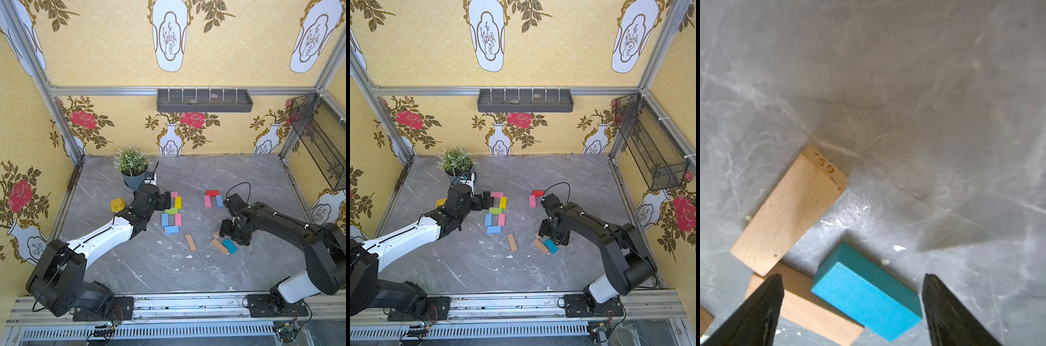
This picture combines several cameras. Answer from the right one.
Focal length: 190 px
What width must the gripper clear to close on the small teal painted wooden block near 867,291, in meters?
0.033 meters
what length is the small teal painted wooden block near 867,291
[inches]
2.5 inches
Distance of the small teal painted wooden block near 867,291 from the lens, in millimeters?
108 millimeters
